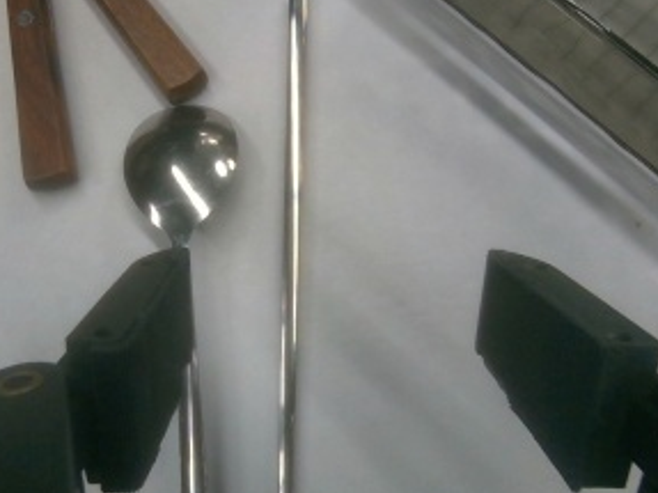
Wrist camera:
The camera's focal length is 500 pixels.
- In this photo, does the spoon at (184, 180) lie less than 0.08 meters from the point the shot was taken from? True or false?
- False
- How far does the camera sit from the point at (441, 452)?
- I'd say 0.152 meters.
- Less than 0.4 meters between the lens and the point at (622, 241)? True or false?
- True
- Let me know the depth of the point at (106, 168).
- Estimated at 0.165 meters.
- Where along the depth axis is the point at (5, 154), counting from the camera?
- It's about 0.164 meters away.
